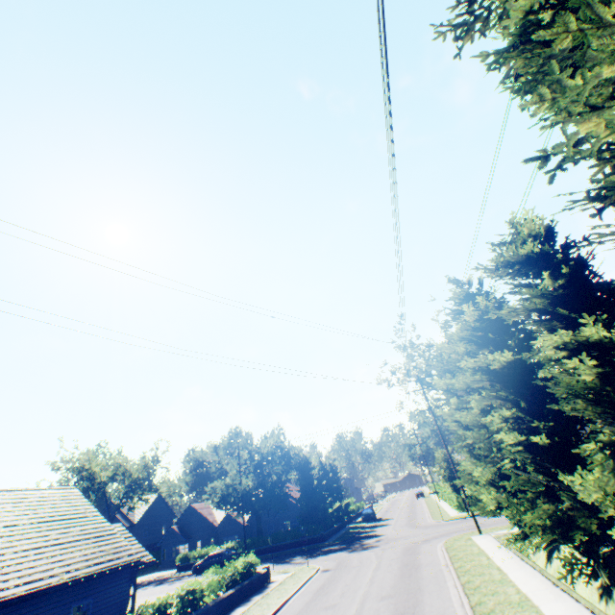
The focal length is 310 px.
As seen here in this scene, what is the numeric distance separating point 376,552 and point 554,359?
2393 cm

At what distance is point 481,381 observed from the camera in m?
12.7

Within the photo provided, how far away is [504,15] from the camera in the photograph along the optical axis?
5.72 m

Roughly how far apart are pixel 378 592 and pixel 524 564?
21.9 ft

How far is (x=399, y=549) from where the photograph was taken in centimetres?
2278

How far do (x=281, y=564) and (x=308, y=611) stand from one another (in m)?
16.4

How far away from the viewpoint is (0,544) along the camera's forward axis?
12.7 metres

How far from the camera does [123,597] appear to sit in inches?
587

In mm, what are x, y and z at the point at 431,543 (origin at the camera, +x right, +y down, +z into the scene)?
(8979, 17022, 22188)

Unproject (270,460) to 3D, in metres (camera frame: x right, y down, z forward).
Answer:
(-4.87, 20.19, 40.50)

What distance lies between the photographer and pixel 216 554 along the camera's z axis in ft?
111

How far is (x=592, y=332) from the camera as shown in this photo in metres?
6.44

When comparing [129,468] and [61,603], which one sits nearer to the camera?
[61,603]

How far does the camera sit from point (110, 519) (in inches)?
1786

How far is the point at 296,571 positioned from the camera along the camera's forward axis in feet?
75.4

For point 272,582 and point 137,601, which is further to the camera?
point 137,601

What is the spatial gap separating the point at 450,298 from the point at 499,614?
37.4 ft

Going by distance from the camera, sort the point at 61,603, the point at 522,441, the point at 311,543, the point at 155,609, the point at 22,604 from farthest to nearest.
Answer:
the point at 311,543 > the point at 155,609 > the point at 61,603 > the point at 22,604 > the point at 522,441

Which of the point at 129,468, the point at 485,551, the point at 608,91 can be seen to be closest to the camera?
the point at 608,91

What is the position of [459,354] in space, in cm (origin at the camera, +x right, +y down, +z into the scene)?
(919, 281, 1855)

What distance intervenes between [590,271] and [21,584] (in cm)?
2138

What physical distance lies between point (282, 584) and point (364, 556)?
261 inches

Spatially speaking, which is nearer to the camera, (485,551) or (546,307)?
(546,307)
